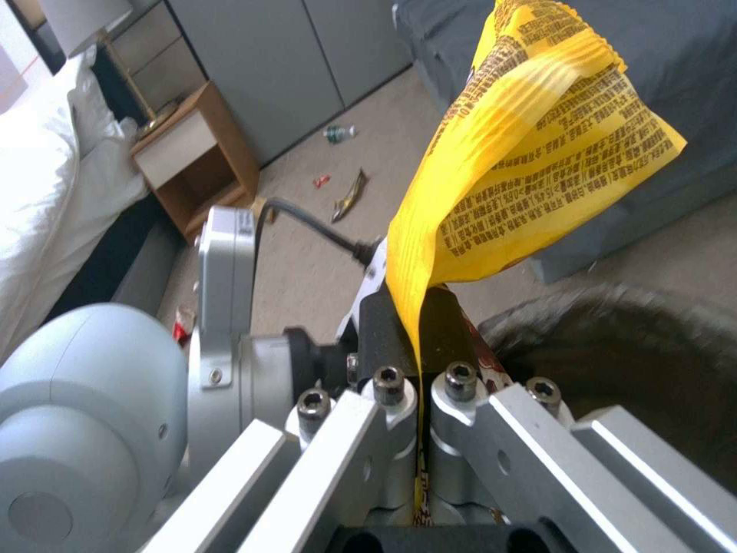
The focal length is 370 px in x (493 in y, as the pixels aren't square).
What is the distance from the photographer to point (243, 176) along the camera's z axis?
1807mm

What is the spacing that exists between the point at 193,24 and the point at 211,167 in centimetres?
49.6

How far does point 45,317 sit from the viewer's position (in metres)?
1.119

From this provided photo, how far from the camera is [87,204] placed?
1.377 m

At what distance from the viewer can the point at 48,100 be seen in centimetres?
141.1

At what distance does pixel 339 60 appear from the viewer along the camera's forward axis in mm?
1823

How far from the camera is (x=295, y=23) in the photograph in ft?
5.658

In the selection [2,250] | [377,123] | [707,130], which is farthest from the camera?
[377,123]

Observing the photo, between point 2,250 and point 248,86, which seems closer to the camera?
point 2,250

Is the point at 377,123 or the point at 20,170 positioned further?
the point at 377,123

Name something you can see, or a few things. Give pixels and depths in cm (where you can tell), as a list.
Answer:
- white bed [47,177]: 125.4 cm
- shiny wrapper [348,195]: 140.2 cm
- yellow snack wrapper [530,154]
- wooden nightstand [196,158]
- small green bottle [337,133]: 178.7 cm

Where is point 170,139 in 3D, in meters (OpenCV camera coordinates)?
(-0.882, -0.460, 1.635)

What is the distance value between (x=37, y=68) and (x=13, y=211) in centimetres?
69.4

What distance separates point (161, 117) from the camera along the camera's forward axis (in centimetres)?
169.5

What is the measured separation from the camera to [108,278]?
4.499 ft

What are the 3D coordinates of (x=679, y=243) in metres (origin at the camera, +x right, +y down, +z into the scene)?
(0.586, -0.051, 0.705)

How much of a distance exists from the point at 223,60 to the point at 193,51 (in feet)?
0.446

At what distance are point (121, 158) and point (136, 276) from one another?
1.423ft
